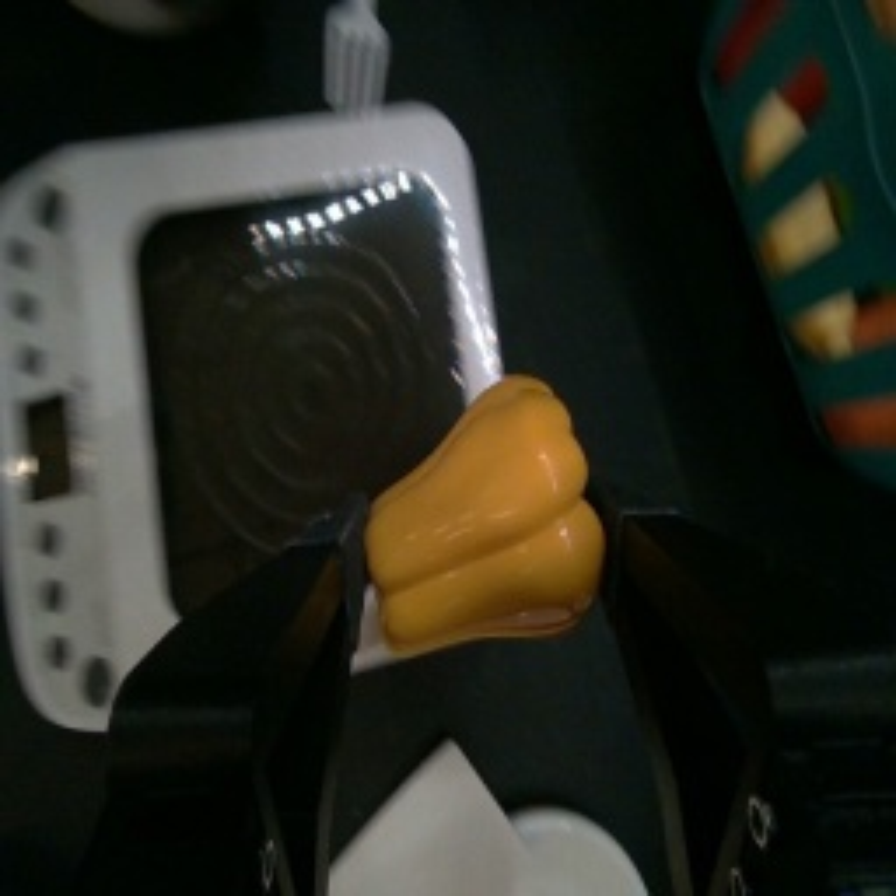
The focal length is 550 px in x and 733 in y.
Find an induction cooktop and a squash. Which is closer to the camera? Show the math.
Induction cooktop: pixel (211, 369), depth ≈ 18.8 cm
Squash: pixel (488, 519), depth ≈ 11.6 cm
Compare the depths: 11.6 < 18.8
Answer: squash
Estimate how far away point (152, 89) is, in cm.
21.1
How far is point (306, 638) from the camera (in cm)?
9.0
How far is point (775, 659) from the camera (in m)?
0.07
